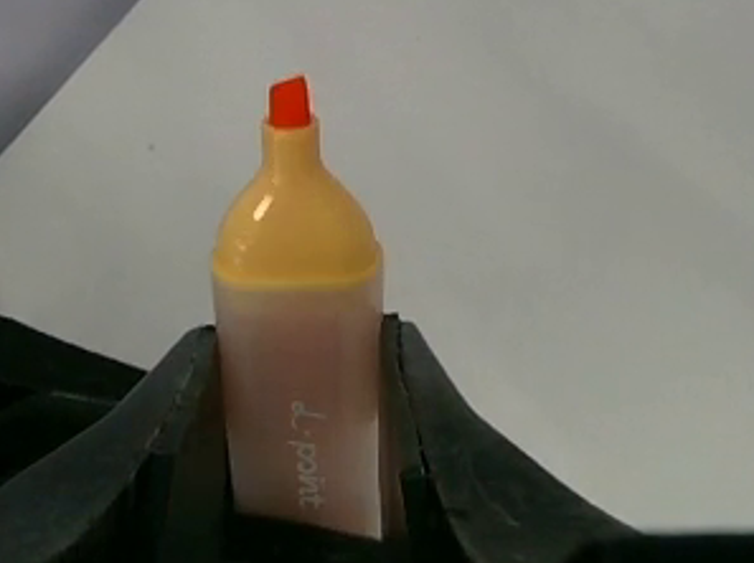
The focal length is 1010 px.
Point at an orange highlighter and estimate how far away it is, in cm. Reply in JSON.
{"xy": [298, 249], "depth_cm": 13.2}
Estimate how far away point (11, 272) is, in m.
0.569
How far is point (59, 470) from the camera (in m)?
0.092
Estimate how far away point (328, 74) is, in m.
0.481
